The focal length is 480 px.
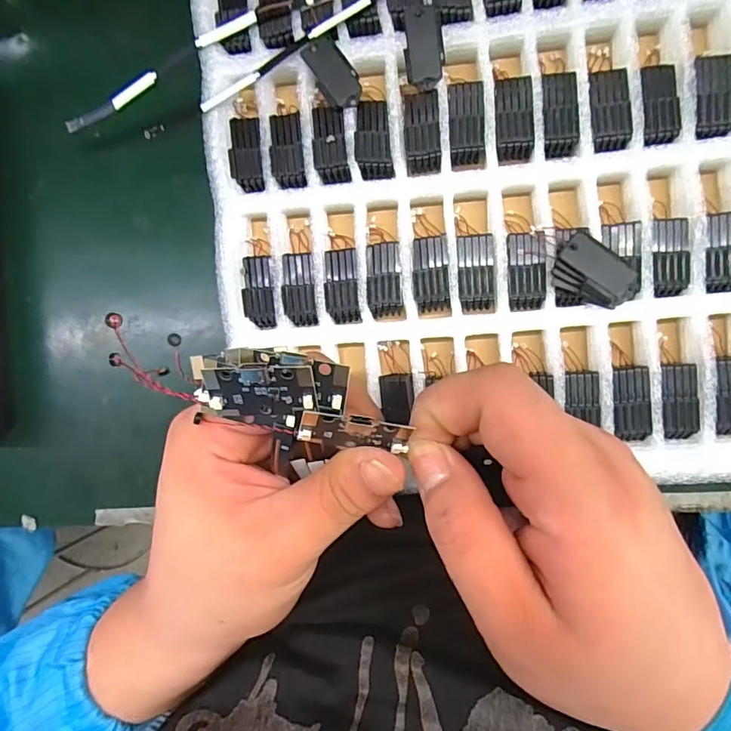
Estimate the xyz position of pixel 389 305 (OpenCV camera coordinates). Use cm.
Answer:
(1.3, -3.4, 27.1)

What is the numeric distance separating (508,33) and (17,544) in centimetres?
83.8

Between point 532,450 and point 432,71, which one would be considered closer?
point 532,450

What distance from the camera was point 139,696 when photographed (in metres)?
0.19

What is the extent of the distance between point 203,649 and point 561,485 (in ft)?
0.48

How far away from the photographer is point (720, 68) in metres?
0.24

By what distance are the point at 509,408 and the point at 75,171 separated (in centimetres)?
36.8

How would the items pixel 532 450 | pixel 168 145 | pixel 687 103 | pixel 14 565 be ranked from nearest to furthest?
pixel 532 450 < pixel 687 103 < pixel 168 145 < pixel 14 565

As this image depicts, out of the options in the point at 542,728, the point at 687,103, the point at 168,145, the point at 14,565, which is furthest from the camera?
the point at 14,565

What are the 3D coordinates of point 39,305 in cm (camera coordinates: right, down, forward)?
(-24.3, -4.5, 35.9)

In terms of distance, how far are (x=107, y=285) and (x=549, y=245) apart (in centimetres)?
30.1

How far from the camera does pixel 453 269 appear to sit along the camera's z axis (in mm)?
264

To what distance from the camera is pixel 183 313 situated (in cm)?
34.8

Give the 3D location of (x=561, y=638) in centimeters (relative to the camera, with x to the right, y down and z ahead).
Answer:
(5.5, 7.6, 13.4)

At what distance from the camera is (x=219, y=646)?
0.595ft

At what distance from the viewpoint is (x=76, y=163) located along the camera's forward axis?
0.35 metres

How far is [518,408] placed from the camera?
0.447 ft

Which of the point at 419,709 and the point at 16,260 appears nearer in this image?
the point at 419,709

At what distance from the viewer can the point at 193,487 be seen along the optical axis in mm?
172

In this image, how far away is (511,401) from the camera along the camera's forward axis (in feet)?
0.45

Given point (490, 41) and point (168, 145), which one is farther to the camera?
point (168, 145)

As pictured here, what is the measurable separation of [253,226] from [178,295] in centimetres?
9.3

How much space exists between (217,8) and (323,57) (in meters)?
0.07
